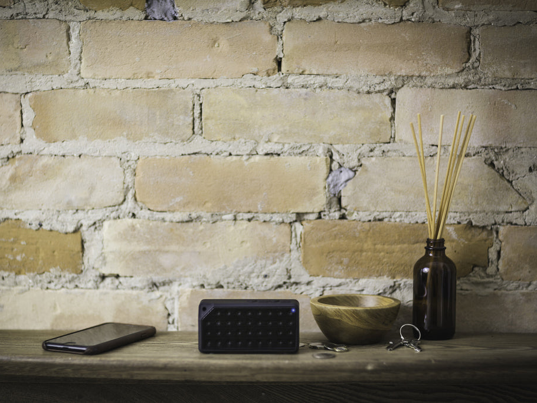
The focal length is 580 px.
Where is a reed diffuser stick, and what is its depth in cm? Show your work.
Position in the image: (451, 171)
Endpoints: (432, 238), (459, 111)
Size in the image = √((459 - 432)² + (238 - 111)²) = 130 px
Actual size ≈ 15.1 cm
Distance from the camera = focal length × actual size / size in the image = 580 × 15.1 / 130 = 67.4 cm
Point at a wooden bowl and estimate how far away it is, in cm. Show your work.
Position in the image: (354, 317)
Endpoints: (314, 317), (396, 317)
Size in the image = 396 - 314 = 82 px
Actual size ≈ 9.0 cm
Distance from the camera = focal length × actual size / size in the image = 580 × 9.0 / 82 = 63.7 cm
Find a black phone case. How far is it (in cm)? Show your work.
Position in the image: (100, 346)
Endpoints: (43, 349), (154, 333)
Size in the image = √((154 - 43)² + (349 - 333)²) = 112 px
Actual size ≈ 12.1 cm
Distance from the camera = focal length × actual size / size in the image = 580 × 12.1 / 112 = 62.7 cm
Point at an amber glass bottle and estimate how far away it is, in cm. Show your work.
Position in the image: (435, 293)
Endpoints: (434, 240), (435, 338)
Size in the image = √((435 - 434)² + (338 - 240)²) = 98 px
Actual size ≈ 11.2 cm
Distance from the camera = focal length × actual size / size in the image = 580 × 11.2 / 98 = 66.3 cm
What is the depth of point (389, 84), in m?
0.716
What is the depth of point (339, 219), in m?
0.717
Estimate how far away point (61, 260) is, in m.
0.728
